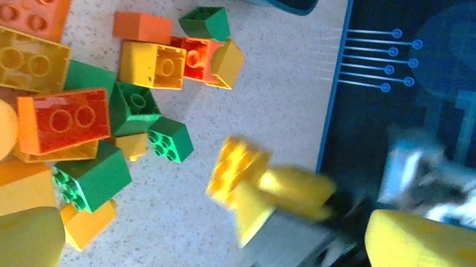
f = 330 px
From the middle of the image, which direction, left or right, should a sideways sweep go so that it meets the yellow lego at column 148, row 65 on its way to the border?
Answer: left
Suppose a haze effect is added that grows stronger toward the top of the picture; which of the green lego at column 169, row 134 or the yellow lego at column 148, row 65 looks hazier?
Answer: the yellow lego
